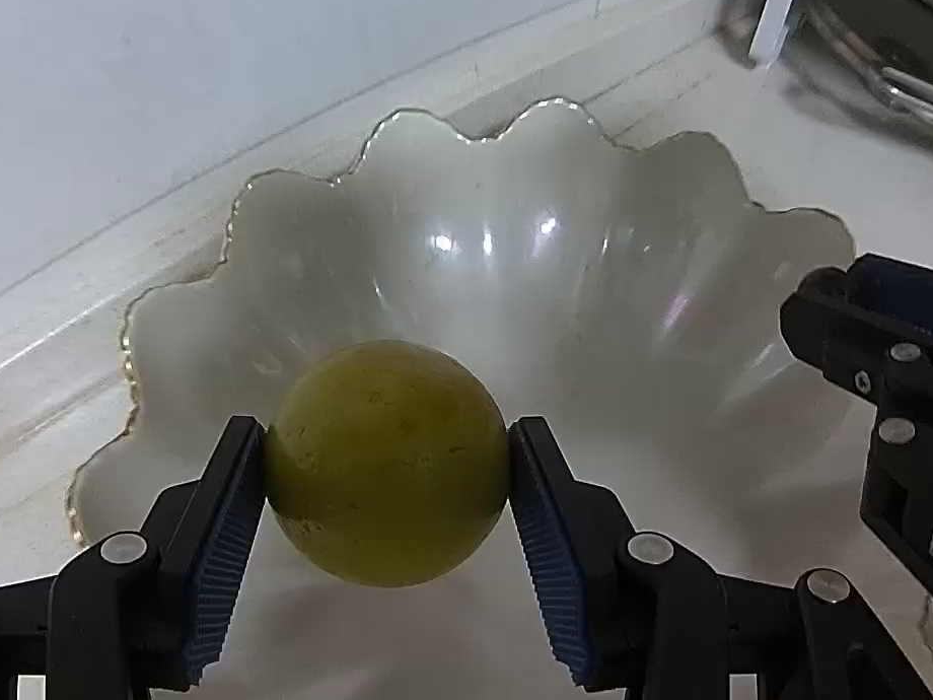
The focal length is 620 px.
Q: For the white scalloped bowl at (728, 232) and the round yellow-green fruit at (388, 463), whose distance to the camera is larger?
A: white scalloped bowl
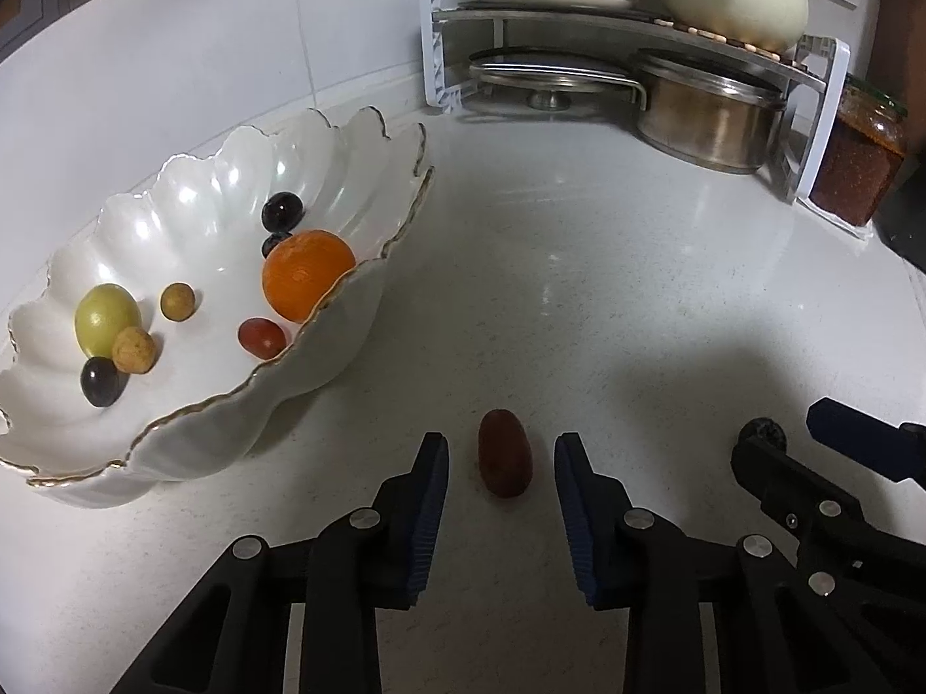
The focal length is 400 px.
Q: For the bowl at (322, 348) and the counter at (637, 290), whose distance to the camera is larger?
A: counter
